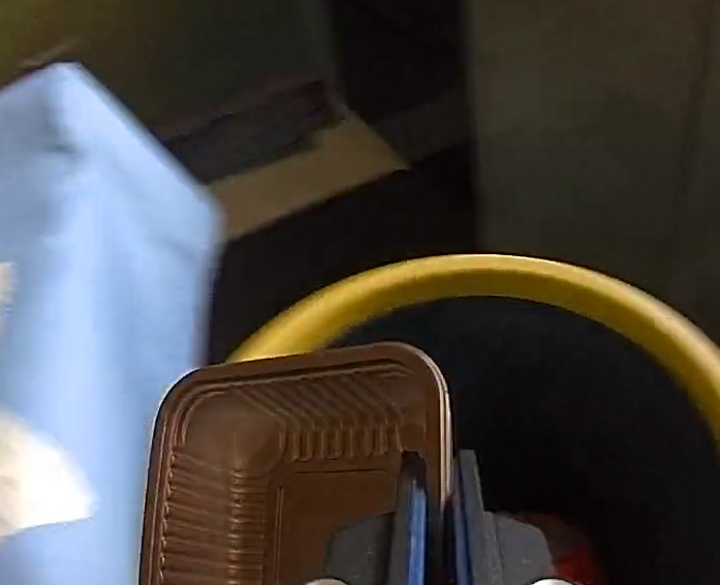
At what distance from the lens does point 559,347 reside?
11.07 inches

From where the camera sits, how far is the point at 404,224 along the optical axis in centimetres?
125.6

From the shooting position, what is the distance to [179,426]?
0.434 feet

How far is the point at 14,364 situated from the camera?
0.234 m

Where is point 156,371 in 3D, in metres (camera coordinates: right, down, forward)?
(-0.109, 0.041, 0.325)

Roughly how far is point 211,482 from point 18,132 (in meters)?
0.317

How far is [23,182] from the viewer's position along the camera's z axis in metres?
0.325

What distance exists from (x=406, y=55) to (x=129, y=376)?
2.986 feet

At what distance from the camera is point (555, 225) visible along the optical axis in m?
0.833

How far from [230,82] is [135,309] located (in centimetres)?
143.9

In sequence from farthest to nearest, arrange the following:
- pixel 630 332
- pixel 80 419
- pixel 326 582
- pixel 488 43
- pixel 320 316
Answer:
pixel 488 43
pixel 320 316
pixel 630 332
pixel 80 419
pixel 326 582

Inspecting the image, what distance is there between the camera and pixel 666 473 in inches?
9.81

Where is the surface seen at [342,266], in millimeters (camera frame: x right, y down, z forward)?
(-34, -50, 1210)

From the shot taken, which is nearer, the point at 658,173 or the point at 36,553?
the point at 36,553

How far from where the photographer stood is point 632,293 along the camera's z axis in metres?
0.255

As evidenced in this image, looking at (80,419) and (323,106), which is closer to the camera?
(80,419)

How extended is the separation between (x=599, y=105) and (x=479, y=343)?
441 millimetres

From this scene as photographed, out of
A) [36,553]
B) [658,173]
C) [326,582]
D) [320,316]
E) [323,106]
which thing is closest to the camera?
[326,582]

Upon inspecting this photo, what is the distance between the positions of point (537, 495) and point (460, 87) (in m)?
0.725

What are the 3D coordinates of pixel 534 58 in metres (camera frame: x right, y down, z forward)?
(0.201, -0.280, 0.697)

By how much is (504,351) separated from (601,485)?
0.090 m

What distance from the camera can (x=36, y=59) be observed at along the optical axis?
1.341 metres
